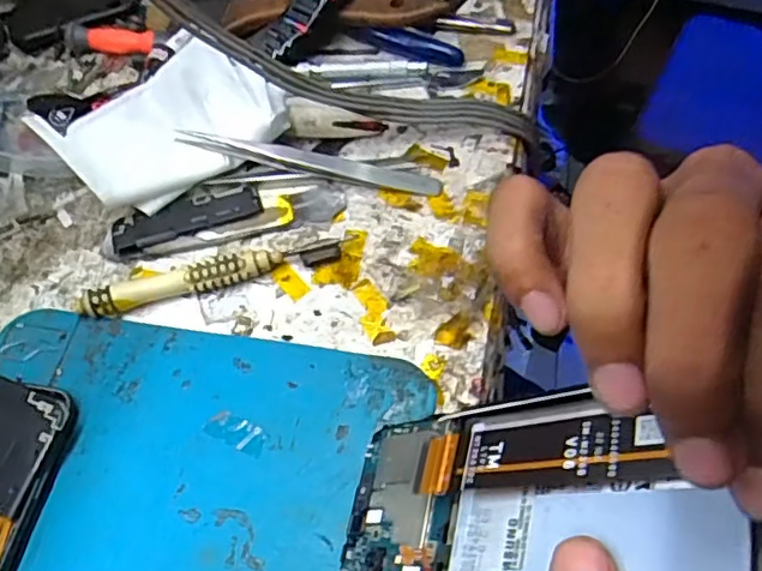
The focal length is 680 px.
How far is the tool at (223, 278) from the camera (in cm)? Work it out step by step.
Edge pixels: (76, 307), (344, 242)
True span parallel to the image plane ≈ 12.6 cm
Span in the image = √((344 − 76)² + (307 − 242)²) = 276 px
Depth = focal length × true span ÷ span in the image = 680 × 12.6 ÷ 276 = 31.0 cm
